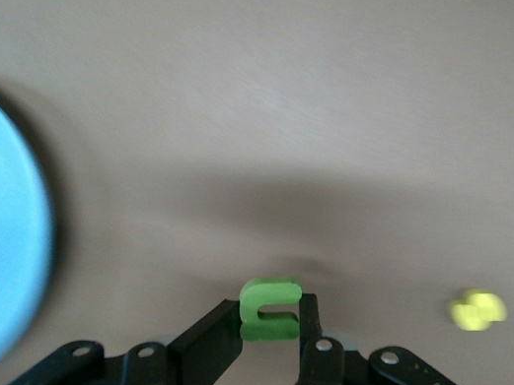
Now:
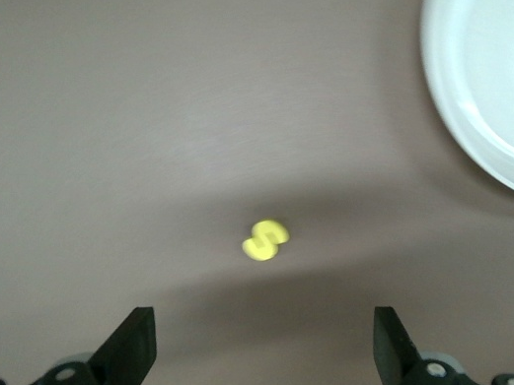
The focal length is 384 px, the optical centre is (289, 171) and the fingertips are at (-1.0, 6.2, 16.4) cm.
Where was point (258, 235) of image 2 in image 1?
[474, 304]
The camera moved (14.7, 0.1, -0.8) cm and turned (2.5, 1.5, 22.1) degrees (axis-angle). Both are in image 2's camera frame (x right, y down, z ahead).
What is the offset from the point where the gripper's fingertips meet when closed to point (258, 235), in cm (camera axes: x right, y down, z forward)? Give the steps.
Same point in image 1: (474, 304)
Lens distortion: small
Without the rotation = (474, 304) rotated by (-2.5, -1.5, -22.1) degrees = (503, 243)
Parallax in x = 503 - 258 = 245 px
Pixels from centre = 503 - 289 = 214 px
Depth = (focal length * move right - pixels from centre * move ahead) / parallax = (384 * 14.7 - 214 * (-0.8)) / 245 = (5644.8 - (-171.2)) / 245 = 5816 / 245 = 23.7 cm
Right of the camera = (x - centre x) * depth / focal length = (258 - 289) * 23.7 / 384 = -1.9 cm
Down from the camera = (y - centre y) * depth / focal length = (235 - 171) * 23.7 / 384 = 3.9 cm
Offset = (right, down, depth) - fingertips = (-1.9, 3.9, 23.7) - (-1.0, 6.2, 16.4) = (-0.9, -2.3, 7.3) cm
Between the fingers? no
